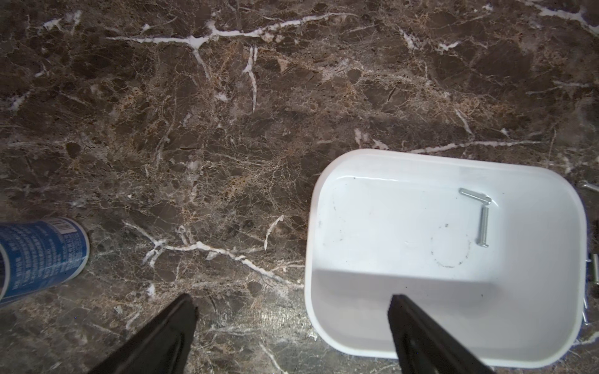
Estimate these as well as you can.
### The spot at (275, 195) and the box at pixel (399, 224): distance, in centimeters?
14.7 cm

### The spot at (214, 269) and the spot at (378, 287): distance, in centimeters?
18.6 cm

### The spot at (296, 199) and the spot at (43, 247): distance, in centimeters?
23.6 cm

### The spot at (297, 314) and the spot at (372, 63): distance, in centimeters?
28.7 cm

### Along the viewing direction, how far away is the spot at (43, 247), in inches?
7.4 in

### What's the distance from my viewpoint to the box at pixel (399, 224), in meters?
0.243 m

